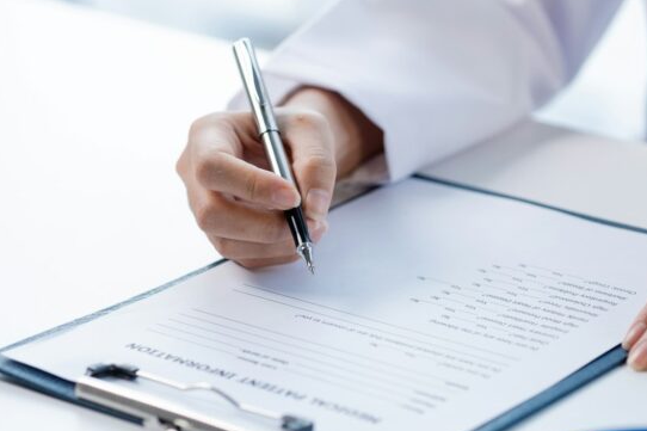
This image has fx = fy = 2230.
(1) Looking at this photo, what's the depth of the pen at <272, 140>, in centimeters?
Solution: Maybe 124.3 centimeters.
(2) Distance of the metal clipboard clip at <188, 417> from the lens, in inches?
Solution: That's 41.0 inches.
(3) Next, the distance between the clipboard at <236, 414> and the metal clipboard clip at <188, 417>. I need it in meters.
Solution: It's about 0.024 meters.
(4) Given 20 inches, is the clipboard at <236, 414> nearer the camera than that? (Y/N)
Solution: N
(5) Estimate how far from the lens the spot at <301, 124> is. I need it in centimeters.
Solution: Maybe 128.1 centimeters.
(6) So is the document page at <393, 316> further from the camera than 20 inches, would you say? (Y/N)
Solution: Y
